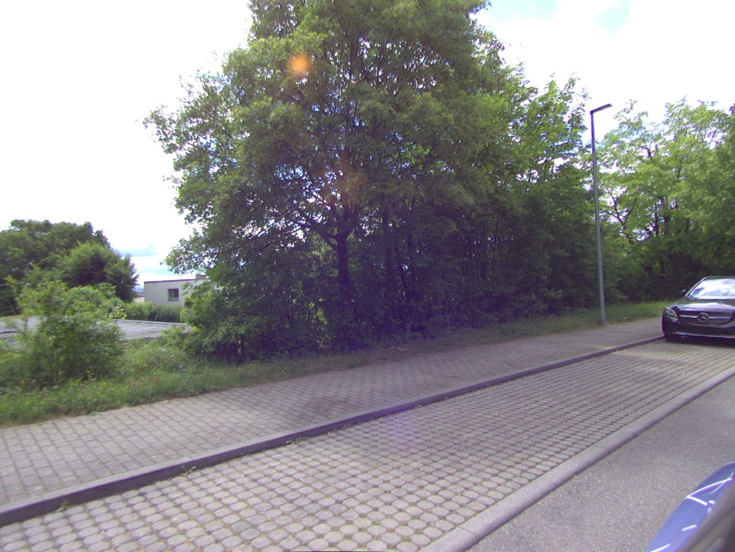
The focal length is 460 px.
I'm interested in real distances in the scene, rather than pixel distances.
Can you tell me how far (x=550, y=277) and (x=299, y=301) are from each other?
34.1 feet

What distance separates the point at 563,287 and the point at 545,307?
3.08 feet

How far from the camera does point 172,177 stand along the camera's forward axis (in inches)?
328

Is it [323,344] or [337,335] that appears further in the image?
[323,344]

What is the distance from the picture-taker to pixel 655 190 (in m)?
24.3

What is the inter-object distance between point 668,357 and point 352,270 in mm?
6503

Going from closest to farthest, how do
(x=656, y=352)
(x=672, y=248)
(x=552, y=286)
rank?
(x=656, y=352) < (x=552, y=286) < (x=672, y=248)

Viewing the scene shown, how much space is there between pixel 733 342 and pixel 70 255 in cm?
4336

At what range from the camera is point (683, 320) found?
34.6 ft

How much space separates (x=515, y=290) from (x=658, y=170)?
1352cm

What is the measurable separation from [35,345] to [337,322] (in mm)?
4987

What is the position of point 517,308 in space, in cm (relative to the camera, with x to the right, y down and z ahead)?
(467, 99, 1474)

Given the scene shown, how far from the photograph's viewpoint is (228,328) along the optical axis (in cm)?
751

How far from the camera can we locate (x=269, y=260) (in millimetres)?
7737

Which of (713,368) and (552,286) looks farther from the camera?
(552,286)

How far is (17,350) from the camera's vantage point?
574 centimetres

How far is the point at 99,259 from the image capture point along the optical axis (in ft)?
132

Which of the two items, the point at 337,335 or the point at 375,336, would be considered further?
the point at 375,336

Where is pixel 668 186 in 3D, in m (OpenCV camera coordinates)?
(13.79, -3.95, 21.98)

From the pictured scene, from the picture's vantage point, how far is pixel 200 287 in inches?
327

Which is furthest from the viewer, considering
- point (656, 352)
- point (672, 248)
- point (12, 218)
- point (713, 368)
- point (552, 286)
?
point (12, 218)

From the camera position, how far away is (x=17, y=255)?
136 feet

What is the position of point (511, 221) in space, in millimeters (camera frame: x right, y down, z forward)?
(4035, -1470, 13159)
